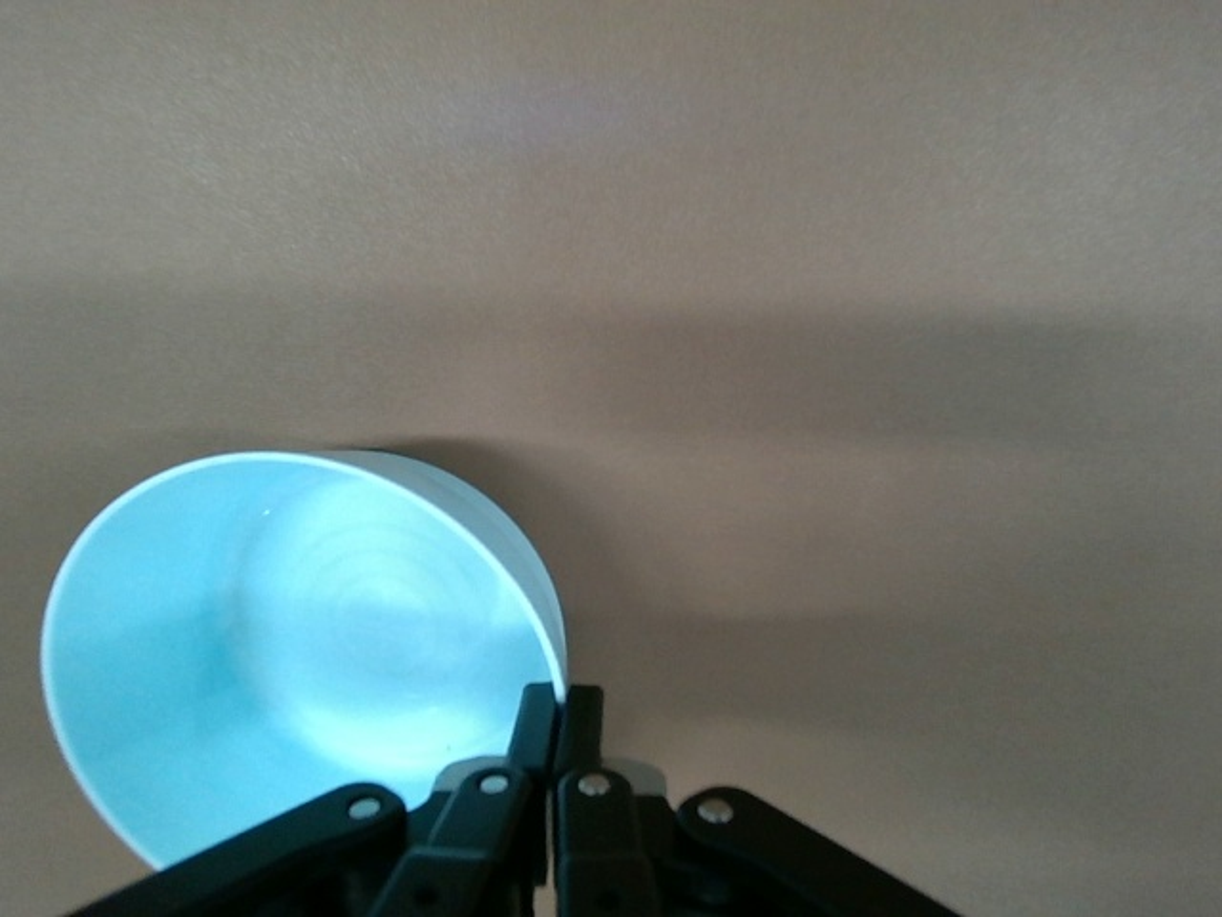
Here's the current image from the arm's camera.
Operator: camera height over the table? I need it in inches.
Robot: 7.0 in.
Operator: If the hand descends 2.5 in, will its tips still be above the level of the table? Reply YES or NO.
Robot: NO.
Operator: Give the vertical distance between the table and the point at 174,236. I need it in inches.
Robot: 0.0 in.
